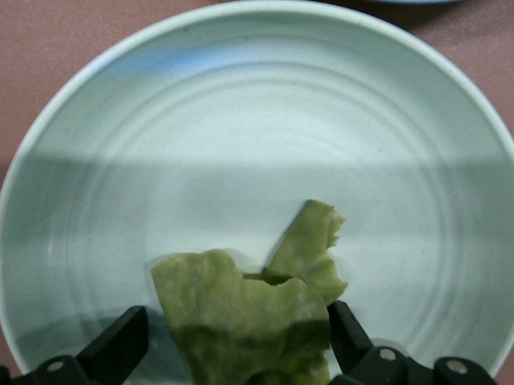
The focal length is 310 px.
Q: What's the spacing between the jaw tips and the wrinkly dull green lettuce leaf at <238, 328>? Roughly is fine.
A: The separation between the fingertips and the wrinkly dull green lettuce leaf at <238, 328> measures 0.04 meters.
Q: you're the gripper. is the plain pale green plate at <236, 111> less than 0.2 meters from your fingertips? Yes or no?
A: Yes.
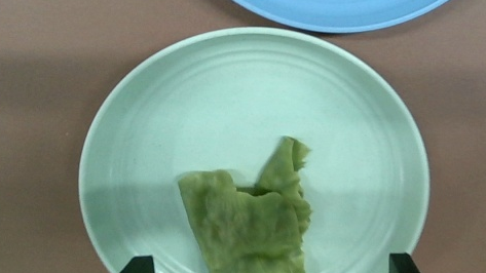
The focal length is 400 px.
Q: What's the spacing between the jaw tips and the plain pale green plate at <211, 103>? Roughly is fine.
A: The separation between the fingertips and the plain pale green plate measures 0.10 meters.
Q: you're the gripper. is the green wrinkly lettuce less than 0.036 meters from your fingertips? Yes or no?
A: No.
